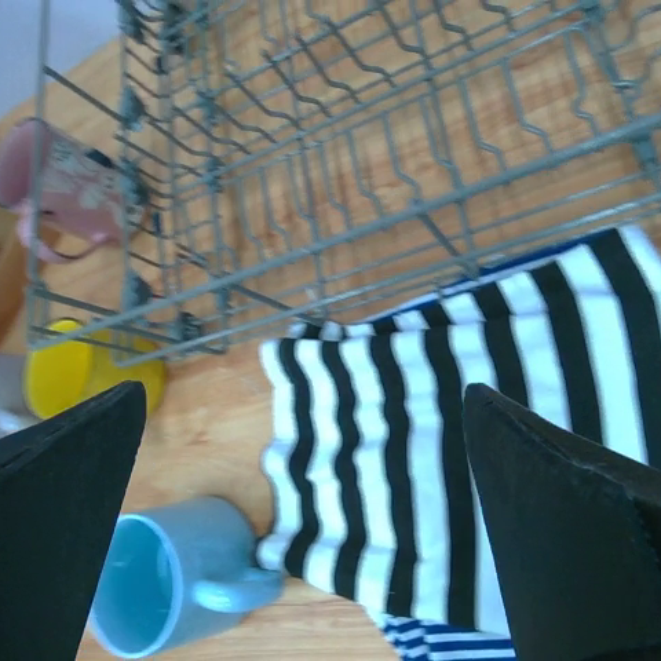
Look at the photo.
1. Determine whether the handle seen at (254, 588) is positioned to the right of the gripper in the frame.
no
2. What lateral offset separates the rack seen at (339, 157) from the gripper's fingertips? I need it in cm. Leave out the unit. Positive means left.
-1.8
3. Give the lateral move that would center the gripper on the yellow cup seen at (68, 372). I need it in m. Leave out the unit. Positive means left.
0.218
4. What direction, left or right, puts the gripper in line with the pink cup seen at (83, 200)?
left
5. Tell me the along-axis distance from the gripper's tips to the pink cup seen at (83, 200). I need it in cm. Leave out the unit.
32.1
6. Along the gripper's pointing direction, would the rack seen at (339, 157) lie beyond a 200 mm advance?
yes
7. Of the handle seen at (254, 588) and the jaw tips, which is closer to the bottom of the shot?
the handle seen at (254, 588)
